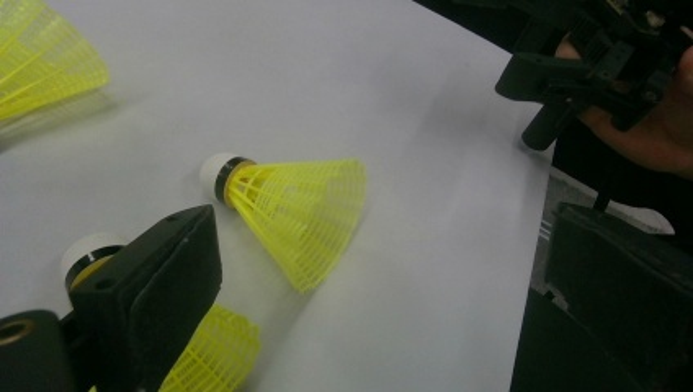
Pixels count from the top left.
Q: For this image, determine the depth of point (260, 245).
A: 18.3 cm
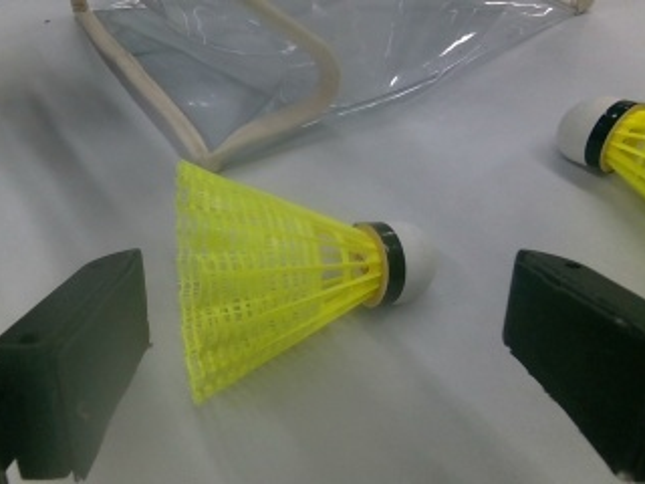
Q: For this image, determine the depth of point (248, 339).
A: 10.7 cm
